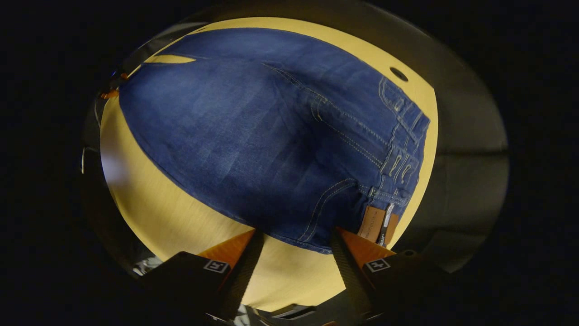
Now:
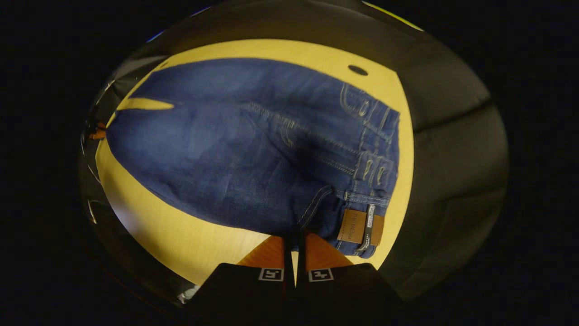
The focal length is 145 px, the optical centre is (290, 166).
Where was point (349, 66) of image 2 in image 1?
[391, 67]
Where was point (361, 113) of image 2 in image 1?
[396, 108]
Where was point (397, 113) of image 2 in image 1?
[428, 120]
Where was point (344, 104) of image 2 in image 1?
[381, 94]
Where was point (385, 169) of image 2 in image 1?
[410, 167]
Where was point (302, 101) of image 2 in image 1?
[341, 76]
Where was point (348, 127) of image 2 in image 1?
[383, 115]
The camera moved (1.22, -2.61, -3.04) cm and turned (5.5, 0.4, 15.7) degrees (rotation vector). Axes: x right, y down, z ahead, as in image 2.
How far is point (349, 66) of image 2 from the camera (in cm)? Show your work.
Match in image 1: (391, 67)
Lens distortion: too large to triangulate
Depth by eye ~ 24.2 cm
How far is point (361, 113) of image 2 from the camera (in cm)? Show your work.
Match in image 1: (396, 108)
Lens distortion: too large to triangulate
Depth by eye ~ 19.7 cm
